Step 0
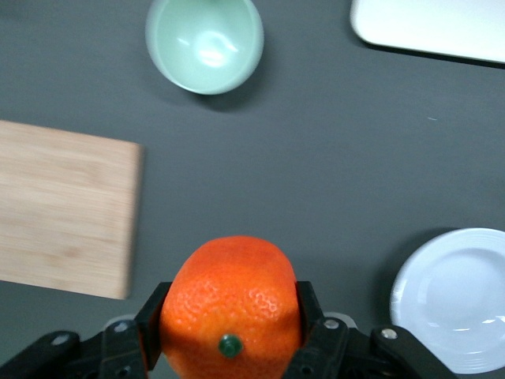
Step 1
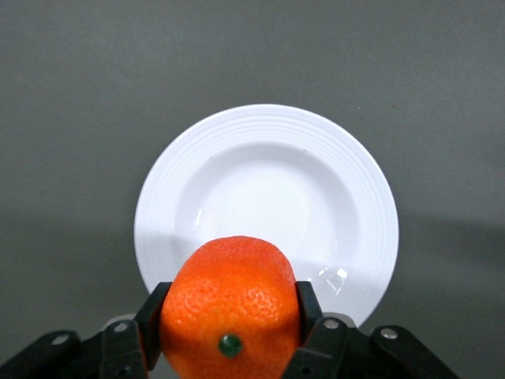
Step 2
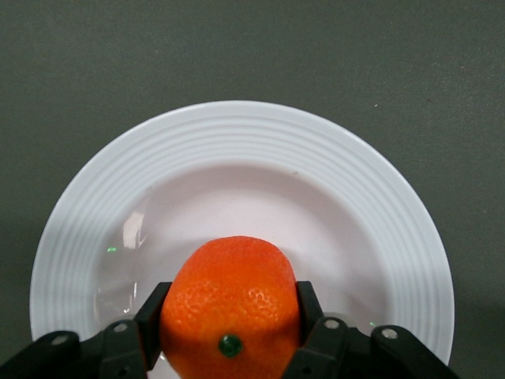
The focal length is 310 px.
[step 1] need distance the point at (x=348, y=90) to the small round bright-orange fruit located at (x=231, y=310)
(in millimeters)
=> approximately 224 millimeters
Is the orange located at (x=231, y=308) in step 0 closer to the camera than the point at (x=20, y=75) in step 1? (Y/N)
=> Y
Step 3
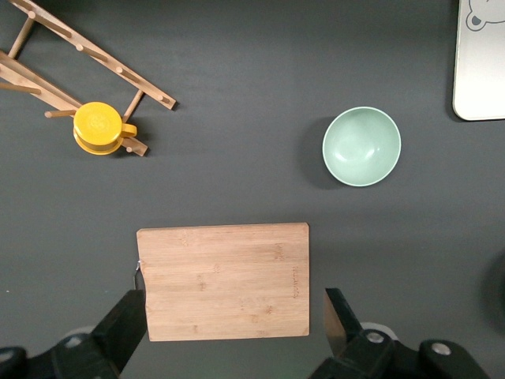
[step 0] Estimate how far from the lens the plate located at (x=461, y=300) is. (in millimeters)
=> approximately 453 millimeters
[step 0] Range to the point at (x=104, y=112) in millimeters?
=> approximately 439 millimeters
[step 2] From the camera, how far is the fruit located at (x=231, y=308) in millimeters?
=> approximately 122 millimeters
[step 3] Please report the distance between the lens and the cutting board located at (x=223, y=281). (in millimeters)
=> approximately 605 millimeters
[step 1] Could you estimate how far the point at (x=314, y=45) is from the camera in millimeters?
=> approximately 269 millimeters
